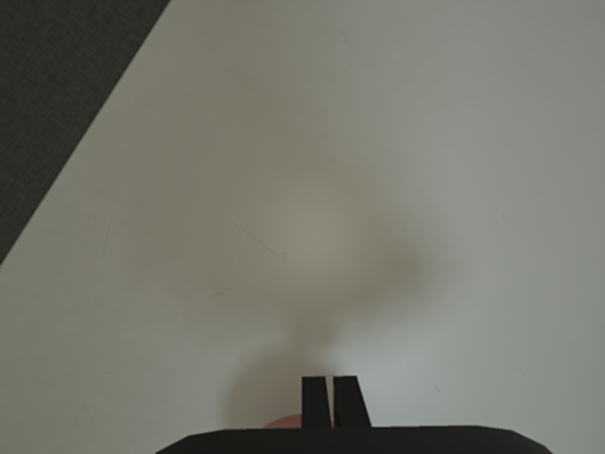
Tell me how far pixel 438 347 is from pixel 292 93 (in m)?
0.120

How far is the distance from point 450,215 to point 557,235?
0.141 feet

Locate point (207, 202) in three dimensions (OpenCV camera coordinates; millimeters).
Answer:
(-39, -10, 156)

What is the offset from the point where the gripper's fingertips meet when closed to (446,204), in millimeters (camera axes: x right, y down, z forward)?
(49, -68, 28)

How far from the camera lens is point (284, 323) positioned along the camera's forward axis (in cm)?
15.8

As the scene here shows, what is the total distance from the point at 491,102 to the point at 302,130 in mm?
75

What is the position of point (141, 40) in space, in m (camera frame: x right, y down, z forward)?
(-0.407, -0.472, 0.956)

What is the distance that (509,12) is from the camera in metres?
0.146

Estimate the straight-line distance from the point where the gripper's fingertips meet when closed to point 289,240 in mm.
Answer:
64

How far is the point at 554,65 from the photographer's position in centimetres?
14.7

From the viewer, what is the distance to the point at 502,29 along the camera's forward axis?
0.147 meters

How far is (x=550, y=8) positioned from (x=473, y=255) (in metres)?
0.100

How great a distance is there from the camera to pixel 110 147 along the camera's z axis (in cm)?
15.6

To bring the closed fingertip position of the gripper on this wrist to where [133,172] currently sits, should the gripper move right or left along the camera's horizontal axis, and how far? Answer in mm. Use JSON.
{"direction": "left", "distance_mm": 79}

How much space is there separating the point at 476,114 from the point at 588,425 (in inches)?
5.31

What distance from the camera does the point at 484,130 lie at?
0.491 ft

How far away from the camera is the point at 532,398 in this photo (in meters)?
0.156

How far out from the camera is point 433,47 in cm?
14.8

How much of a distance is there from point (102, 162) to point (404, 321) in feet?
0.462

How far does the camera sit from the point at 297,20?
150 millimetres

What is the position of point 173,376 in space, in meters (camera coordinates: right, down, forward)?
(-0.055, 0.064, 0.161)
